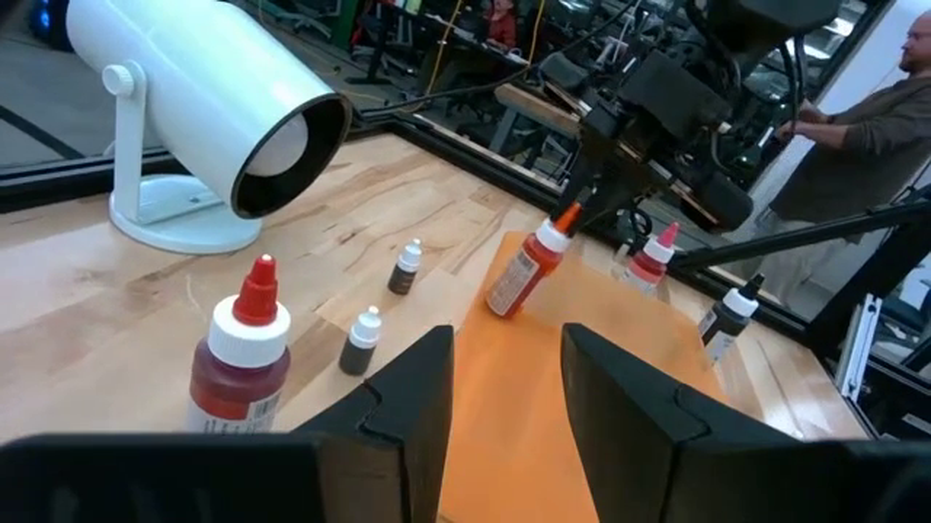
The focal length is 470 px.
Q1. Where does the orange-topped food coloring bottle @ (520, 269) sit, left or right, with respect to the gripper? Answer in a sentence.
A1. Pretty sure it's right.

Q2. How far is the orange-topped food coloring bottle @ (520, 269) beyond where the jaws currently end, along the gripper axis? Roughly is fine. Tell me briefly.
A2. Close to 28 centimetres.

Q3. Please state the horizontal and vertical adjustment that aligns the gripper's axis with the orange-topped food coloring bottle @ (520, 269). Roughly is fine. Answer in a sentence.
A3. It's 3 centimetres to the right and 8 centimetres down in the gripper's frame.

